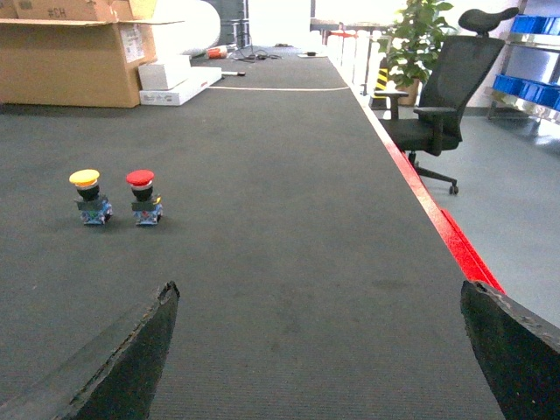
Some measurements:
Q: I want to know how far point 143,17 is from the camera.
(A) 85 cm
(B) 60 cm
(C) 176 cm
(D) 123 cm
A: D
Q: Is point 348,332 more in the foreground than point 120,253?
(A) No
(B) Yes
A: B
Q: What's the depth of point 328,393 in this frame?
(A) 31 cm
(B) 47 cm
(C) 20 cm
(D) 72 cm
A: A
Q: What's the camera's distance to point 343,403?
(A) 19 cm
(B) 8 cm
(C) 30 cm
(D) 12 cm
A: C
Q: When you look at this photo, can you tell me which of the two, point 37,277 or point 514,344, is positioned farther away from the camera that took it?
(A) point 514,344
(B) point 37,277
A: B
